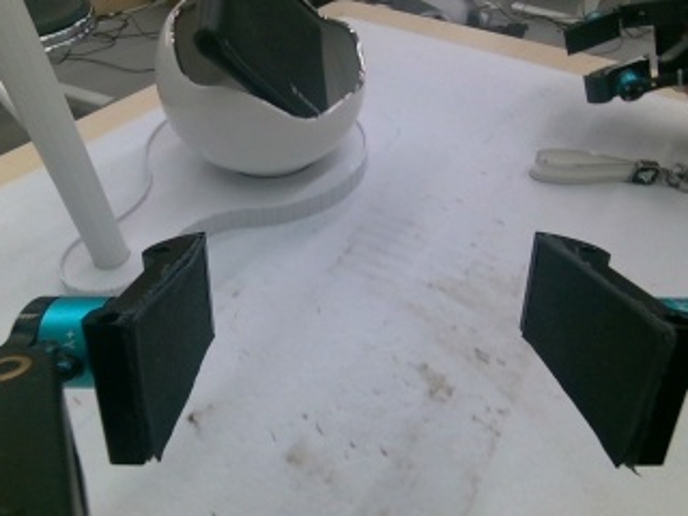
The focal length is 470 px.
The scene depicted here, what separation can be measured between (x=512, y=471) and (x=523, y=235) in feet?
0.517

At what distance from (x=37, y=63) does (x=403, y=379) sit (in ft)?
0.705

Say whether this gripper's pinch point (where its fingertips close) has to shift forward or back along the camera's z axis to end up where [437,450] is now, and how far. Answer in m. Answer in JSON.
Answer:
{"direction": "forward", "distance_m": 0.095}

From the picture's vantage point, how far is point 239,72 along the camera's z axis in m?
0.239

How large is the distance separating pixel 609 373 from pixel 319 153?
0.250 m

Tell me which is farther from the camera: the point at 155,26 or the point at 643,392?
the point at 155,26

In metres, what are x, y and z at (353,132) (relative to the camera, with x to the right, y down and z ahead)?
(0.007, -0.099, 0.368)

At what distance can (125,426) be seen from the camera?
71mm

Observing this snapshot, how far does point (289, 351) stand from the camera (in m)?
0.241

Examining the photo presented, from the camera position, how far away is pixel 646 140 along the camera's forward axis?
39.8 cm

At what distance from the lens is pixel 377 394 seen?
226mm

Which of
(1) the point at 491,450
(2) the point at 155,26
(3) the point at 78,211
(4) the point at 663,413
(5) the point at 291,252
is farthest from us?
(2) the point at 155,26

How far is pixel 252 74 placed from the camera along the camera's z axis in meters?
0.244

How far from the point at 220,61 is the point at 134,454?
20.7 cm

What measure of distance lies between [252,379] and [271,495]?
0.056 metres

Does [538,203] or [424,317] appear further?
[538,203]

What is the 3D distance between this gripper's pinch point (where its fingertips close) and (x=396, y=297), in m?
0.158

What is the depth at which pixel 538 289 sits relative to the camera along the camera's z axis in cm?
10.6

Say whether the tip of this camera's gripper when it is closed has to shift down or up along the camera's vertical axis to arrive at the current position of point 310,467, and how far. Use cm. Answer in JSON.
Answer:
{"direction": "down", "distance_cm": 8.3}

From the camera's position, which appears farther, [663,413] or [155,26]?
[155,26]

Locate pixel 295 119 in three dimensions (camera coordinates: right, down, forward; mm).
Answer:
(-28, -81, 270)

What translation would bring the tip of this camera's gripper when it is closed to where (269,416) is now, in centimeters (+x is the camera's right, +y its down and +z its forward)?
(-4.0, 6.6, 10.3)

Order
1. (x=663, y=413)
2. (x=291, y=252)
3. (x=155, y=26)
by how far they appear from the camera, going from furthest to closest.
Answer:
(x=155, y=26), (x=291, y=252), (x=663, y=413)

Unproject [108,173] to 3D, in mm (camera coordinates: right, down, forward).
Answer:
(-177, -64, 343)

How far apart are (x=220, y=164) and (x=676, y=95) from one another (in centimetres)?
44.1

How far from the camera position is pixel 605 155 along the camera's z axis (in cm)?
34.9

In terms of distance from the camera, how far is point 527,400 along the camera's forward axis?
22.7 centimetres
